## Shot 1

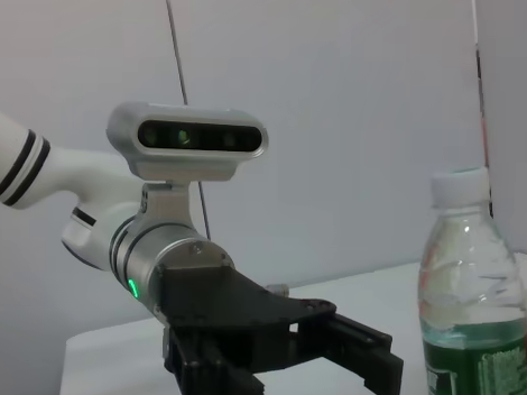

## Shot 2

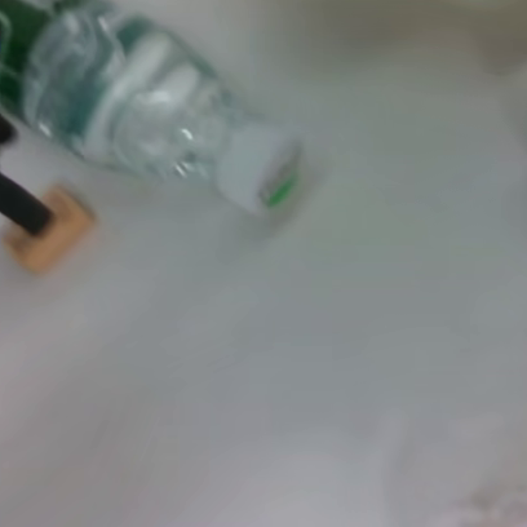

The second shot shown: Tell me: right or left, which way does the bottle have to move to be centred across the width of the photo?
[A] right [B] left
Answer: A
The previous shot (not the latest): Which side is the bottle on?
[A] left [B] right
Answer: B
